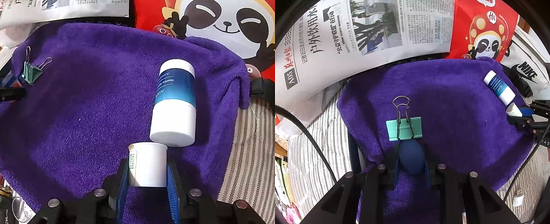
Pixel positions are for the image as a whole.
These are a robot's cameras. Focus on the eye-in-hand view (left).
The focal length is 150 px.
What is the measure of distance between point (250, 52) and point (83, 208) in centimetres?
20.3

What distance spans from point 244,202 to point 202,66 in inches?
5.26

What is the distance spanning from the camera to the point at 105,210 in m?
0.06

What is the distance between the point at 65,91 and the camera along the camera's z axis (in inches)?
6.57

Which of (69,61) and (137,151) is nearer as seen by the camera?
(137,151)

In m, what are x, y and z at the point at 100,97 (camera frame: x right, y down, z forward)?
(-0.039, -0.016, 0.157)

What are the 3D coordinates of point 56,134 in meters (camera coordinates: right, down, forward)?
(-0.084, 0.022, 0.140)

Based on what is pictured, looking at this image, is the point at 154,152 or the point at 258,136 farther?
the point at 258,136

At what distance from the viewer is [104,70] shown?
6.93 inches

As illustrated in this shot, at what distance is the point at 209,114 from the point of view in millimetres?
136

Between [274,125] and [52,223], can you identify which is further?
[274,125]

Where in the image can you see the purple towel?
[85,109]

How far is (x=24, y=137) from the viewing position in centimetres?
14.1

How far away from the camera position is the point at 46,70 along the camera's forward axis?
0.628 ft

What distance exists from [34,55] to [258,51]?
1.079 feet

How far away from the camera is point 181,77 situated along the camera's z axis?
0.12 meters

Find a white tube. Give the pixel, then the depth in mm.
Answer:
[147,164], 95 mm

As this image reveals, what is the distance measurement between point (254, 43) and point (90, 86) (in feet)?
0.62

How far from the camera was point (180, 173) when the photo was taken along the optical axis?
0.297ft
